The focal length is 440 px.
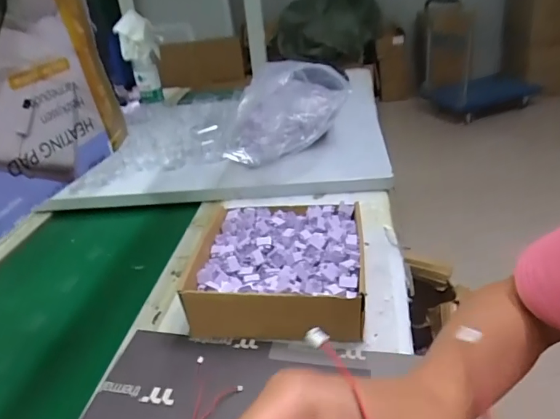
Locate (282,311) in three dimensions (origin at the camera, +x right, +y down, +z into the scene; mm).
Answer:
(3, 112, 479)

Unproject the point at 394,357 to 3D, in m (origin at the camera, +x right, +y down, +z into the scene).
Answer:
(0.121, 0.157, 0.463)

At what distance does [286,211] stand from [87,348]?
0.331m

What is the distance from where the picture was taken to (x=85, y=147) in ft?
1.333

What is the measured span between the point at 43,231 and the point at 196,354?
1.472ft

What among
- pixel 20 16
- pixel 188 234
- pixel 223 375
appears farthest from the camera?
pixel 188 234

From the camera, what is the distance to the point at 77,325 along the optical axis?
1.979 ft

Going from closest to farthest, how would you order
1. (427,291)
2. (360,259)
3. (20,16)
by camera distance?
(20,16)
(360,259)
(427,291)

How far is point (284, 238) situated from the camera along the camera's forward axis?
1.908ft

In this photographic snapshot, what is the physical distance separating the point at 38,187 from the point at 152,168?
1.894ft

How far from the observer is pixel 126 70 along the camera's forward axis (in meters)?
1.482

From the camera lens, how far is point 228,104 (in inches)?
47.60

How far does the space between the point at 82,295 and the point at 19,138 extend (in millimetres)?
359

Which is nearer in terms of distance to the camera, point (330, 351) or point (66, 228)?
point (330, 351)

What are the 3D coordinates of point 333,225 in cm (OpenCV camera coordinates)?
(6.9, 2.1, 57.0)

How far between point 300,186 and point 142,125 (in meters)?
0.479

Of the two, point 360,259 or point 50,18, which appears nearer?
point 50,18

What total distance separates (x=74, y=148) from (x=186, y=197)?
1.390ft

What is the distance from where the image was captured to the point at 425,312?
3.404 feet

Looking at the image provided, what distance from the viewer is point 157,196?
828mm

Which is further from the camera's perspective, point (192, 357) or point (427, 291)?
point (427, 291)

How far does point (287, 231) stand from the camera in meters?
0.591

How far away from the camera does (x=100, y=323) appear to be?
0.618m
